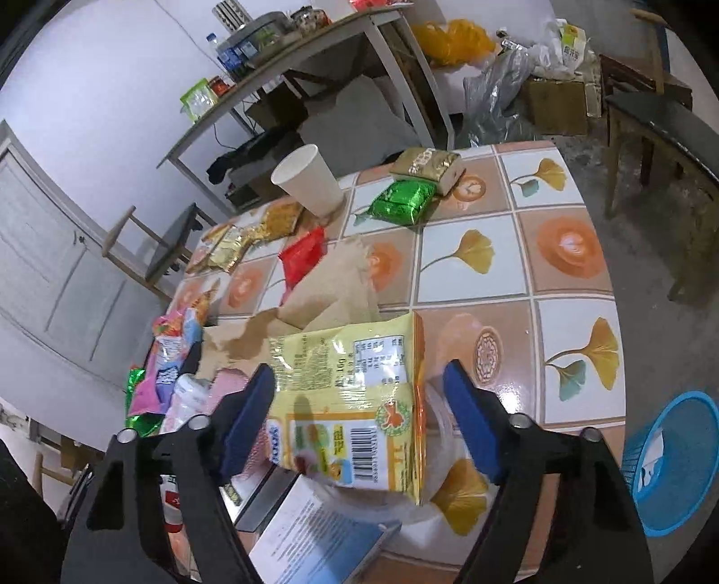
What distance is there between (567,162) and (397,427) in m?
1.205

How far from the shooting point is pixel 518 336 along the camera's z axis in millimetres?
171

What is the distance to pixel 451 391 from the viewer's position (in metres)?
0.101

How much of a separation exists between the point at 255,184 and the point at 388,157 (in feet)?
2.265

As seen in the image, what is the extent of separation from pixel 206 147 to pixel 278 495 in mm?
1802

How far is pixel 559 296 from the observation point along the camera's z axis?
0.551ft

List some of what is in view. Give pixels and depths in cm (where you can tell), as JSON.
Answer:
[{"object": "yellow snack packet", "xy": [356, 395], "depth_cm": 12.4}, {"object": "chair", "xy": [661, 121]}, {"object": "blue bin", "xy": [673, 457]}]

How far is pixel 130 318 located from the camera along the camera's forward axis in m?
1.439

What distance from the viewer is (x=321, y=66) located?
1.282 meters

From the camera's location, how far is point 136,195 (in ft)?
3.972

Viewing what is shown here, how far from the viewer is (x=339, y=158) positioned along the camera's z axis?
4.098 ft

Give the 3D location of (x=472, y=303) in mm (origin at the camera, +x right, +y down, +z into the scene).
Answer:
(91, 5, 203)

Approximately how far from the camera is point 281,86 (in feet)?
4.894

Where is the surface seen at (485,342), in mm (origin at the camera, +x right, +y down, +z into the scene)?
(92, 33, 182)

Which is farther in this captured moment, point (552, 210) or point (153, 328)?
point (153, 328)

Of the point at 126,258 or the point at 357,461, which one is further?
the point at 126,258

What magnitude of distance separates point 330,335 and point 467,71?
1.537 meters

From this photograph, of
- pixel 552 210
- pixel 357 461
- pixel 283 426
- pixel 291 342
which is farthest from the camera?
pixel 552 210
